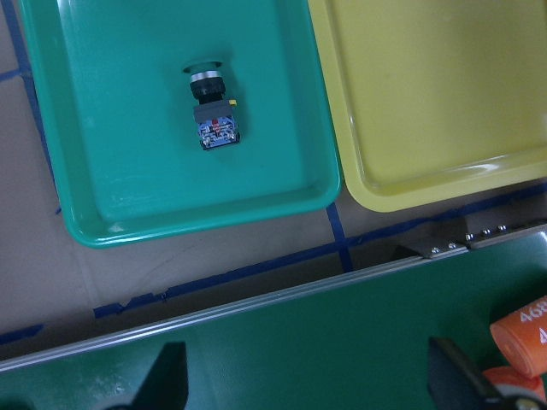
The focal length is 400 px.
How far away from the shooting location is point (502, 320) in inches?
12.13

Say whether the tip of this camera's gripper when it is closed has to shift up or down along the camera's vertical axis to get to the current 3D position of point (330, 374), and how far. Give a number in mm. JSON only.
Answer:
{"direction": "down", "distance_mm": 82}

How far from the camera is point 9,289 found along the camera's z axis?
37.9cm

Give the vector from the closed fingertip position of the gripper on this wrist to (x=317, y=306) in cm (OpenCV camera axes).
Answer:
(2.2, 2.4, 16.2)

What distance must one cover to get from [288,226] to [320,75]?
0.466ft

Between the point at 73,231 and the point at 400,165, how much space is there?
1.008ft

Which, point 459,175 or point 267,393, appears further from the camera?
point 459,175

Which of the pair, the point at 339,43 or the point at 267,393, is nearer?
the point at 267,393

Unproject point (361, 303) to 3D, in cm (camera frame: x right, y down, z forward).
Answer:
(7.0, 8.0, 32.4)

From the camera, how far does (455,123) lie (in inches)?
15.02

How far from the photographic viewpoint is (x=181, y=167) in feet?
1.231

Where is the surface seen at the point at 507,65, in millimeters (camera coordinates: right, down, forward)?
(222, -134, 378)

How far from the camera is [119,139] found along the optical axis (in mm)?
371

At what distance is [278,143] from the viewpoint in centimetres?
37.7

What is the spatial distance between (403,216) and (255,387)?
20.8 centimetres

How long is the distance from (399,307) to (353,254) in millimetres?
78

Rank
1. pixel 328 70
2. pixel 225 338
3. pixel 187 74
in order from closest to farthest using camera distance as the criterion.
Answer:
pixel 225 338 < pixel 328 70 < pixel 187 74

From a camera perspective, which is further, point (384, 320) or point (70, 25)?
point (70, 25)

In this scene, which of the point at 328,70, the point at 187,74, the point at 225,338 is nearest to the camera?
the point at 225,338

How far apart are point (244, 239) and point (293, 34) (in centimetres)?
19.7

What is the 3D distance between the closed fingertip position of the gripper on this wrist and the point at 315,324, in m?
0.170

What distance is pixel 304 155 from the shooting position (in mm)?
379

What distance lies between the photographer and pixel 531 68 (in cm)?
37.9

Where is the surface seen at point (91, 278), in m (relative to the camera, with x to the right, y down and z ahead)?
(-0.177, 0.071, 0.381)

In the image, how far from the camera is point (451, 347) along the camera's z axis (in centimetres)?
13.4

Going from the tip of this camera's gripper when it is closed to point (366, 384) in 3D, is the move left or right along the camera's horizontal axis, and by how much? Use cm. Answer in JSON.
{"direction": "right", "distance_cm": 6.3}

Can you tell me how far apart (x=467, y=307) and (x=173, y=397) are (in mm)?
277
